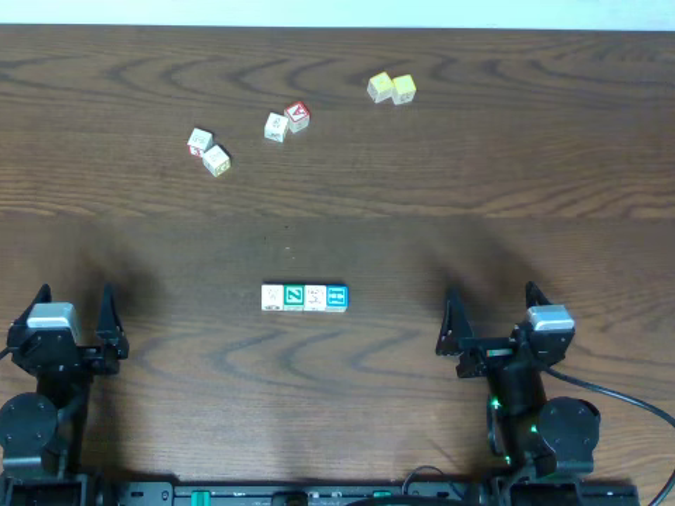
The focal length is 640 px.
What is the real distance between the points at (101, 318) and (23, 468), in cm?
18.5
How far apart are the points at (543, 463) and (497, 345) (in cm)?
13.0
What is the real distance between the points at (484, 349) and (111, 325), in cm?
40.3
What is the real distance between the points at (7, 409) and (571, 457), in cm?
51.7
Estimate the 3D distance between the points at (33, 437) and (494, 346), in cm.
47.5
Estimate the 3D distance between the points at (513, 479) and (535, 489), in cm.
2.4
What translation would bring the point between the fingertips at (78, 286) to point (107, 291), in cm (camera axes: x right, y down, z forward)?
3.9, 0.6, -1.7
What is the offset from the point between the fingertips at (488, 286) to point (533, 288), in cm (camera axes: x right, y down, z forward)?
5.0, 0.3, -0.8
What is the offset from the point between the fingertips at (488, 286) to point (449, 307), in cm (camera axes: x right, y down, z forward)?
-5.0, 2.4, -1.1
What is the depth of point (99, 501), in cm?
69.2
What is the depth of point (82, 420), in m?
0.677
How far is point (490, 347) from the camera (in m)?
0.690
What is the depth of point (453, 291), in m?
0.742
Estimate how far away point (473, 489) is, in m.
0.730
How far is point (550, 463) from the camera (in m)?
0.597
